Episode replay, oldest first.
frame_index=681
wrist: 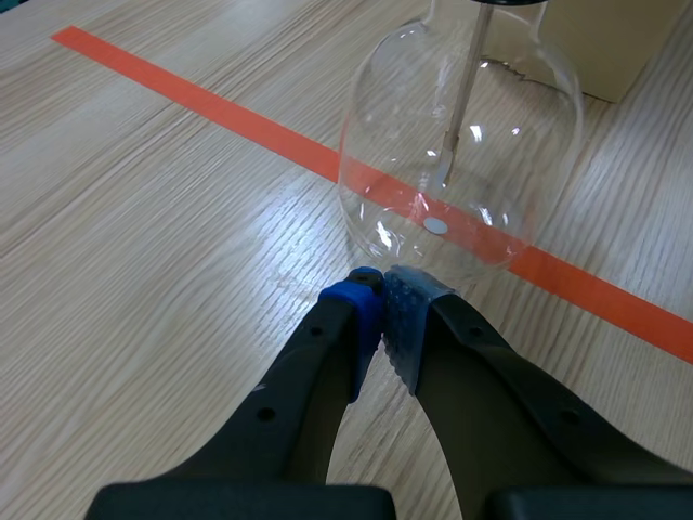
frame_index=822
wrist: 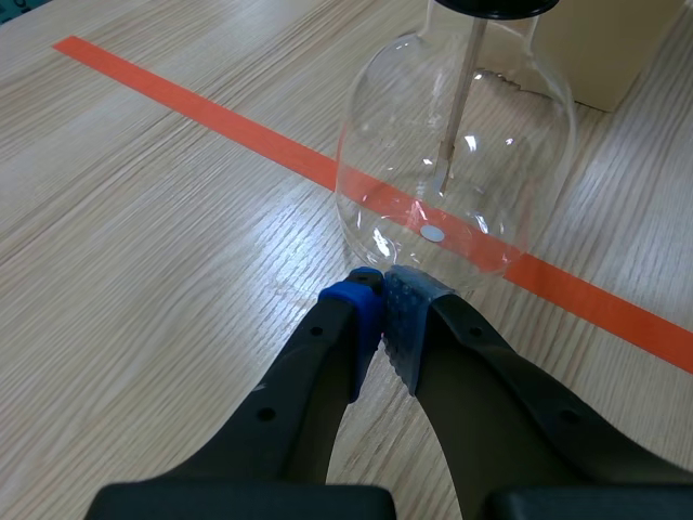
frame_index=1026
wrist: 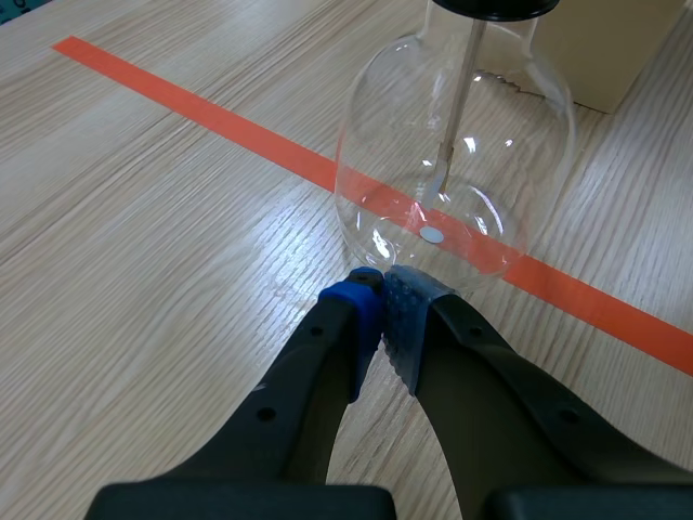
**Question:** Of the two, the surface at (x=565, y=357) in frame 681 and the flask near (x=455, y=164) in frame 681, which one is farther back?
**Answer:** The flask near (x=455, y=164) in frame 681, I'd say.

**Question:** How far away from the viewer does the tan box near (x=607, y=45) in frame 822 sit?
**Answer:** The tan box near (x=607, y=45) in frame 822 sits about 9 in away.

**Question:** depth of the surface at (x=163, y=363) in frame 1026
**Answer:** Depth: 7 in.

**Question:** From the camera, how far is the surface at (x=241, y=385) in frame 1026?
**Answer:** Roughly 7 in.

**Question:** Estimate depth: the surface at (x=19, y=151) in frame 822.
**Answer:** Somewhere near 10 in.

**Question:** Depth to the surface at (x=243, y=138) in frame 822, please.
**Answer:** 10 in or so.

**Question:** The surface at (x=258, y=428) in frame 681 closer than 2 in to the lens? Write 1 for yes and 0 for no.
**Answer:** 0

